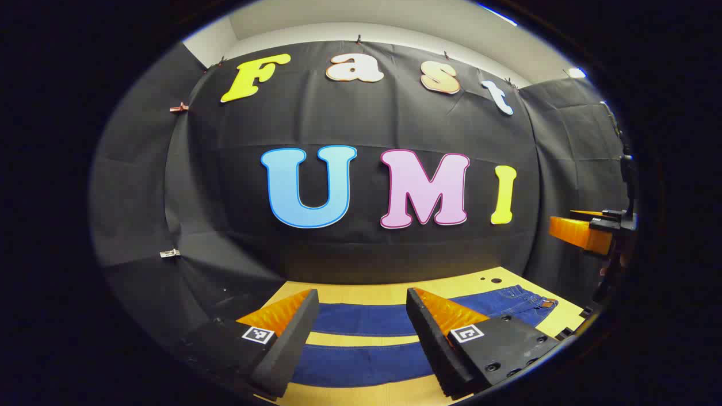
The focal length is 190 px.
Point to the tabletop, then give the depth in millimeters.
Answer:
(363, 293), 667 millimeters

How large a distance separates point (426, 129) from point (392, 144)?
17.2 cm

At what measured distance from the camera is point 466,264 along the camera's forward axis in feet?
2.411

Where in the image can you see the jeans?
[369,319]

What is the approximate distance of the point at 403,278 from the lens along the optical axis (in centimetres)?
72.1

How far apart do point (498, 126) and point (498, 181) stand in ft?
1.092

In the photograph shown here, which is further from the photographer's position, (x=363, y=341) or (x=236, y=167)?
(x=236, y=167)

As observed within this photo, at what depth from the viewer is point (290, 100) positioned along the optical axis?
1.900 ft

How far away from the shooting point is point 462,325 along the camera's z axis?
6.7cm

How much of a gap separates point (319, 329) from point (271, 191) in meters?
0.548

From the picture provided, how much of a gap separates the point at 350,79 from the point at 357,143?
0.343 metres

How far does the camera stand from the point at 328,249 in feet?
2.218

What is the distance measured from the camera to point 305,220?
2.063ft

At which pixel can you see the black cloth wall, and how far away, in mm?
(363, 122), 628 mm

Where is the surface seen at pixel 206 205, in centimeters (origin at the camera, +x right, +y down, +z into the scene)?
(-63.5, 0.8, 55.9)

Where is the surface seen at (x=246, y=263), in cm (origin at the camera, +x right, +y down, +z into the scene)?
(-48.8, 29.0, 63.4)

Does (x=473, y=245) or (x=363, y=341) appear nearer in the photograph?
(x=363, y=341)

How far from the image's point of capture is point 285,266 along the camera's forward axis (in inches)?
26.21

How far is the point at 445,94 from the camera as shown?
2.129 feet
